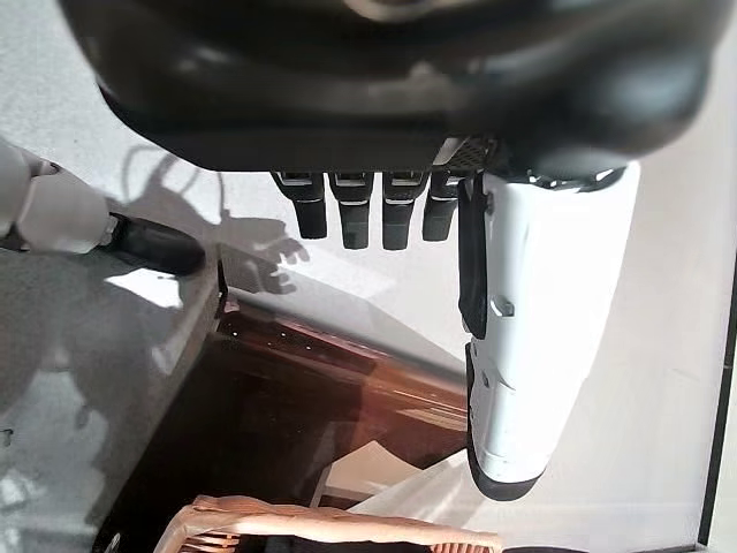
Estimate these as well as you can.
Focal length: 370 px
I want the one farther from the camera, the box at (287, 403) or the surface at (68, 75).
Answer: surface at (68, 75)
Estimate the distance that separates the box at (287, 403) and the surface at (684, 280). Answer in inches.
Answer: 57.9
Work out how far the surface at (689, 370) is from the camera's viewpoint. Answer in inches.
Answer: 49.3
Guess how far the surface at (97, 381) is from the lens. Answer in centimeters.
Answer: 49.9
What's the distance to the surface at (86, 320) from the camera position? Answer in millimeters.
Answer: 493
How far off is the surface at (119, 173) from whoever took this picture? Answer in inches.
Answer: 19.9
